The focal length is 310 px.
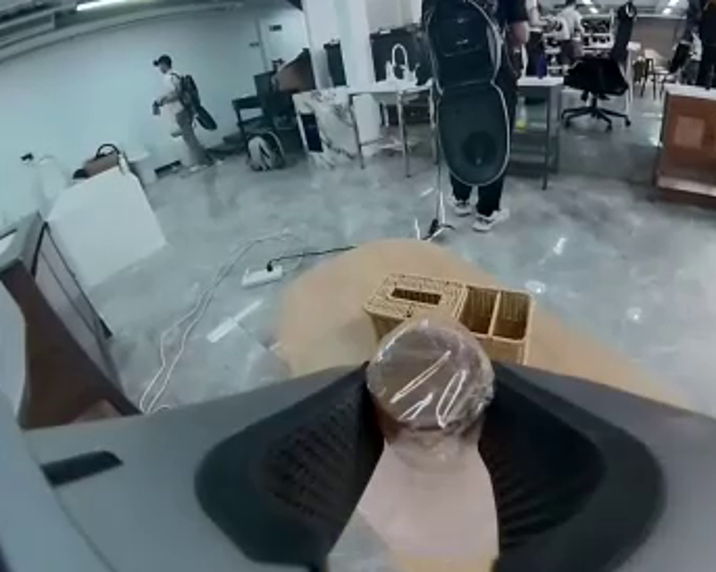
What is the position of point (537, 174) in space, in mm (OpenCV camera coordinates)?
(1455, -886, 2176)

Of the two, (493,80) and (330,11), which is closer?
(493,80)

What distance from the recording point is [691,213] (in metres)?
1.285

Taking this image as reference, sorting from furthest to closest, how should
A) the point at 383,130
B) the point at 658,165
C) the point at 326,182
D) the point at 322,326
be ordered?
the point at 383,130
the point at 326,182
the point at 658,165
the point at 322,326

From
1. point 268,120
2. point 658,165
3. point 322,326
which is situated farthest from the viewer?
point 268,120

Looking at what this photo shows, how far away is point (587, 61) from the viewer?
180.6 centimetres

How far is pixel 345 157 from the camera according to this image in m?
3.331

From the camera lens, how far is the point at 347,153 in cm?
330.3

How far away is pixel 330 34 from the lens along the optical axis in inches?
129.12

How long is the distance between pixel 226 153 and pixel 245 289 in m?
4.182

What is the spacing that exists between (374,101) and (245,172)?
190.5 cm

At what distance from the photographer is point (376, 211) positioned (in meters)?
2.231

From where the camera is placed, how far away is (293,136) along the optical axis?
4.131 m

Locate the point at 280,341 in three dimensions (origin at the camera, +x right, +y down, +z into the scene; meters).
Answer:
(-0.181, 0.131, 0.765)

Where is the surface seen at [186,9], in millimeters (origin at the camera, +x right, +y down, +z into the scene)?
(-3278, -4460, 4024)

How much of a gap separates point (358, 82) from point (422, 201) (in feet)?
5.932

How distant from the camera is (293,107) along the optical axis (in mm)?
4041

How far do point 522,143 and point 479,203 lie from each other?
3.020 feet

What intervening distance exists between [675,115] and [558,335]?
1.881 metres

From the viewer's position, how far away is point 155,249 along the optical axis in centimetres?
253.1

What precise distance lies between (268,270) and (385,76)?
2559 millimetres

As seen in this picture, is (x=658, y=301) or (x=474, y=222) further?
(x=474, y=222)

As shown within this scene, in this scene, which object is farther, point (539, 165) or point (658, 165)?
point (539, 165)
